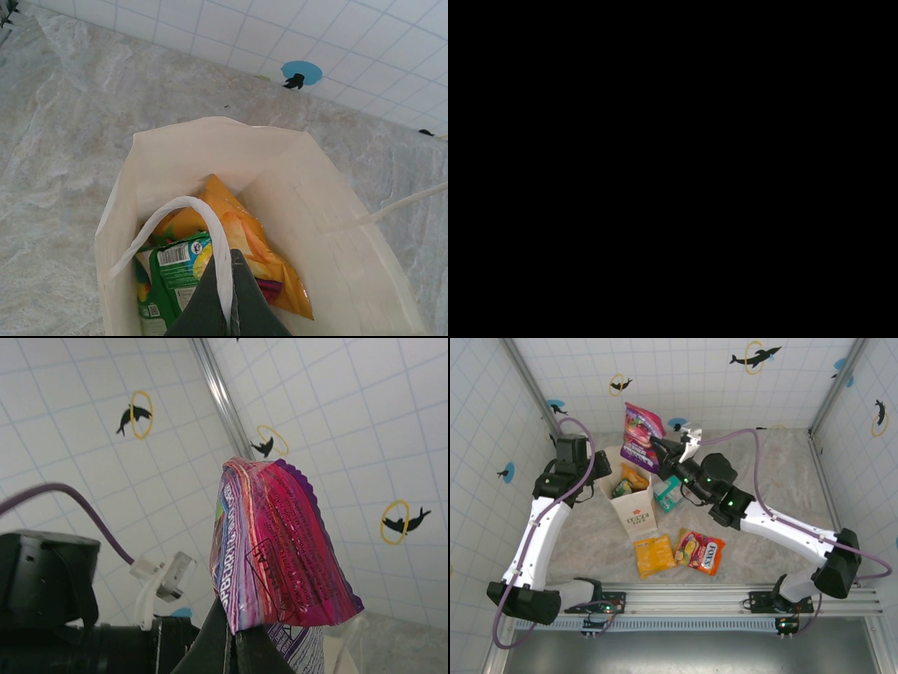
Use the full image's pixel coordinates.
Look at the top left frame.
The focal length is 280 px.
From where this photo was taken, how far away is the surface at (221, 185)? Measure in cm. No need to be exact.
About 25 cm.
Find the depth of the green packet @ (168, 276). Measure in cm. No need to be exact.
About 27 cm.
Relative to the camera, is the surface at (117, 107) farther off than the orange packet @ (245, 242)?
Yes.
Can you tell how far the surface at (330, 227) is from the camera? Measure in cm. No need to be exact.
About 19 cm.
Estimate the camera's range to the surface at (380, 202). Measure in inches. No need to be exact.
About 21 in.
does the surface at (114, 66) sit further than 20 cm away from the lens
Yes.
